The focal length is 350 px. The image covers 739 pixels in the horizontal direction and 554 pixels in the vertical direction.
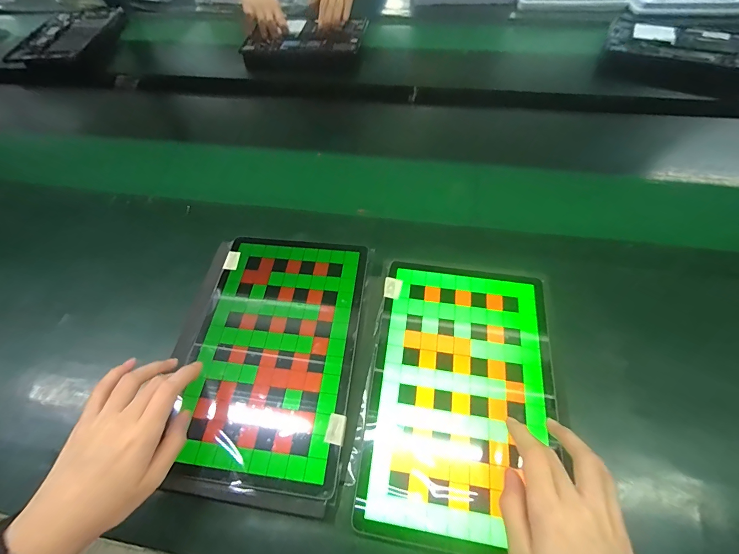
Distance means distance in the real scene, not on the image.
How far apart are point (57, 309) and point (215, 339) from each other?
0.772ft

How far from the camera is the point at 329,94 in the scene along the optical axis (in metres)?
0.786

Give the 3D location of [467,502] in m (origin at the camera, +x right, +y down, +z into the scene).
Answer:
(0.078, 0.181, 0.286)

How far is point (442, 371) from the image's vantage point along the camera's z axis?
0.339 metres

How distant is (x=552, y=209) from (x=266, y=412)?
0.459m

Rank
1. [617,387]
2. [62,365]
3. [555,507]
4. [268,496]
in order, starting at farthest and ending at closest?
1. [62,365]
2. [617,387]
3. [268,496]
4. [555,507]

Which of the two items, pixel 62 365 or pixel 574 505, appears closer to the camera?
pixel 574 505

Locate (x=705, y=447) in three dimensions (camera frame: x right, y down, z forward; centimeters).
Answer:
(30.1, 15.2, 32.5)

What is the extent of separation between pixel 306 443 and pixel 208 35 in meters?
1.069

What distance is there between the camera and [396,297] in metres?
0.379

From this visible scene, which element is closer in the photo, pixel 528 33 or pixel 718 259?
pixel 718 259

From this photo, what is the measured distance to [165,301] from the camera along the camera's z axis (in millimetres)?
440

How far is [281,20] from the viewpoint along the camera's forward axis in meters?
0.762

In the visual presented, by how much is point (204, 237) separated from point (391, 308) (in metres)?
0.286

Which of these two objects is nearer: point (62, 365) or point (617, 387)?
point (617, 387)

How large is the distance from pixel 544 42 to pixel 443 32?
0.259 metres

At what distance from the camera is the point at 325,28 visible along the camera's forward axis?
0.753 meters

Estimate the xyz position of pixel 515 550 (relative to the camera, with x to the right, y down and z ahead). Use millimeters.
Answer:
(93, 175, 228)

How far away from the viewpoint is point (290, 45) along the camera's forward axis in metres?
0.716

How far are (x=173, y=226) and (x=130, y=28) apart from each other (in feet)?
2.451

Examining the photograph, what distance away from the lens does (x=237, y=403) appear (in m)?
0.328

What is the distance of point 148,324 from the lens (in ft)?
1.404

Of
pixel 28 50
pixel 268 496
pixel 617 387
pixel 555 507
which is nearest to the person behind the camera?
pixel 555 507
